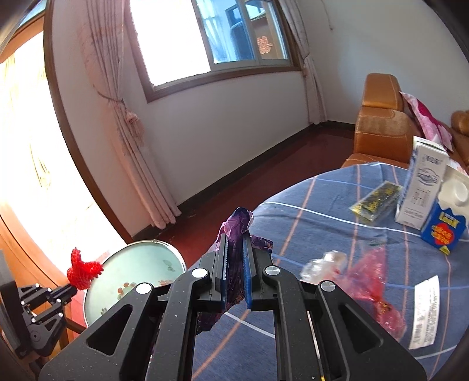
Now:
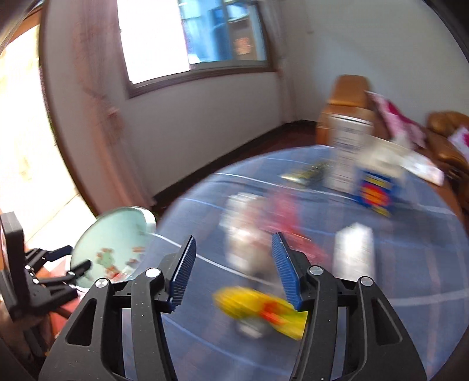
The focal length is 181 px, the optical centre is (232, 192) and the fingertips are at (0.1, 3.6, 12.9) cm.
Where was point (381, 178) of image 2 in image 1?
[452, 217]
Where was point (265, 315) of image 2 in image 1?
out of view
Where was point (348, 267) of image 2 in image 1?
[422, 328]
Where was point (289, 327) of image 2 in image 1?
out of view
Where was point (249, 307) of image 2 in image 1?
out of view
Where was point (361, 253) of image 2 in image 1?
[433, 311]
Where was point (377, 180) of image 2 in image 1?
[448, 218]
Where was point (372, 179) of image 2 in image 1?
[444, 217]
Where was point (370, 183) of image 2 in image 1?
[441, 221]
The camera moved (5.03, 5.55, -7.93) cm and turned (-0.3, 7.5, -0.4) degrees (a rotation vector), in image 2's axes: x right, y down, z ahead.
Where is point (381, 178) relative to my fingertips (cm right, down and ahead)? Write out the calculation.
Match in image 1: (452, 217)
Lens distortion: too large to triangulate
Estimated depth ~ 20.7 cm
Right of the camera ~ 22.8 cm
Down from the camera ~ -2.1 cm
From the fingertips = (right, down, depth) - fingertips = (22.8, -2.1, 20.7) - (0.1, 3.6, 12.9) = (22.7, -5.7, 7.8) cm
Would closing now pinch that exact spot? no
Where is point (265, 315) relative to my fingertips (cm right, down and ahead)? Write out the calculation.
Match in image 1: out of view, so can't triangulate
Estimated depth ~ 13.4 cm
Right of the camera ~ 3.0 cm
Down from the camera ~ 11.1 cm
From the fingertips = (right, down, depth) - fingertips = (3.0, 11.1, 13.4) - (0.1, 3.6, 12.9) = (2.9, 7.5, 0.5) cm
Would closing now pinch that exact spot? no
